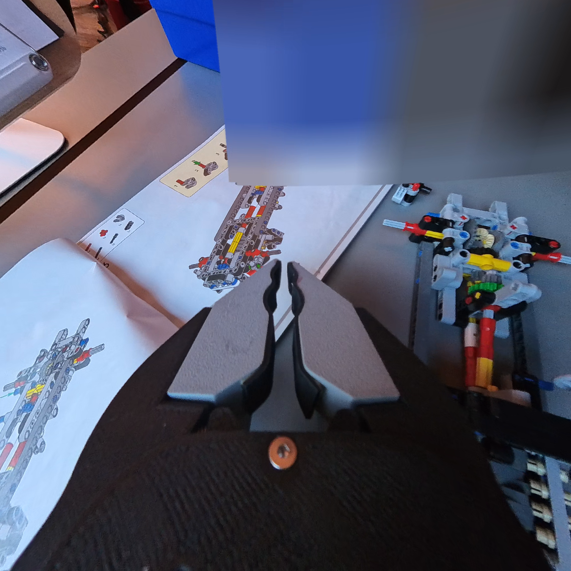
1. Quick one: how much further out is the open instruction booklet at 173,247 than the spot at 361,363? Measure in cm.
12.8 centimeters
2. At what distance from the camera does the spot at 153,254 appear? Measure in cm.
19.8 centimeters
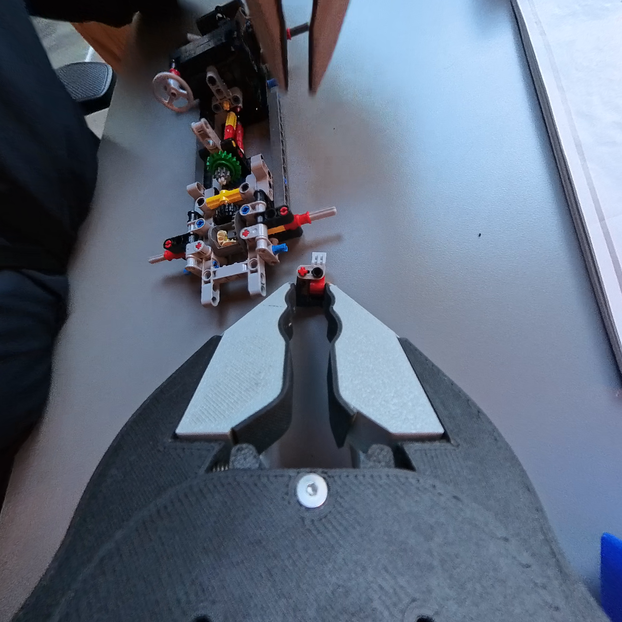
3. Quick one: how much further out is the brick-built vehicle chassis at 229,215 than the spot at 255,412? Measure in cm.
9.8 centimeters
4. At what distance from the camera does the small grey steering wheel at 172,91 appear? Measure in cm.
17.3 centimeters
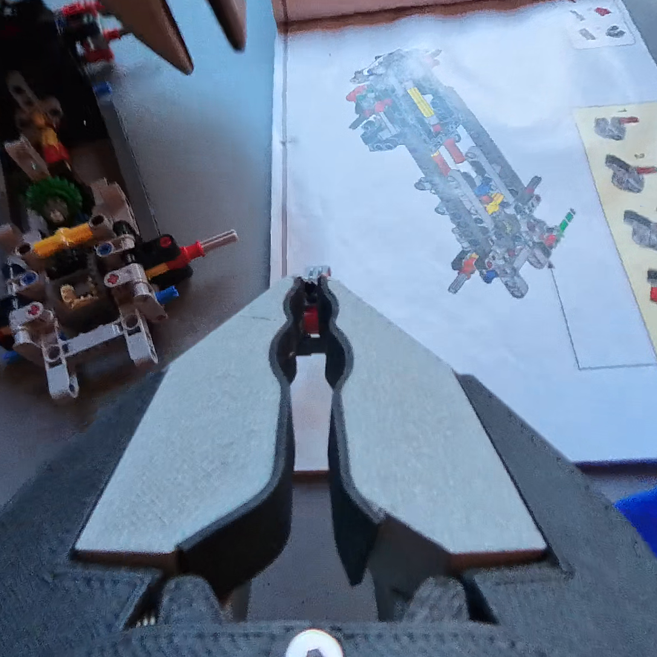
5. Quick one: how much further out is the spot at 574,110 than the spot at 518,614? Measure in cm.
18.3 centimeters
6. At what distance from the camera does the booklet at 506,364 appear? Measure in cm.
18.9 centimeters
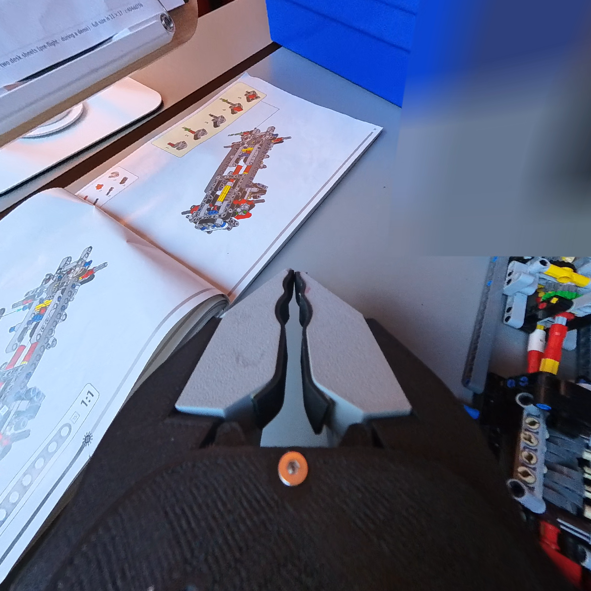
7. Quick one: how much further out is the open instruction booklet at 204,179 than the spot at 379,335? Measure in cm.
15.0 centimeters
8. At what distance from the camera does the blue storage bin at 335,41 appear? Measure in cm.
30.4 centimeters
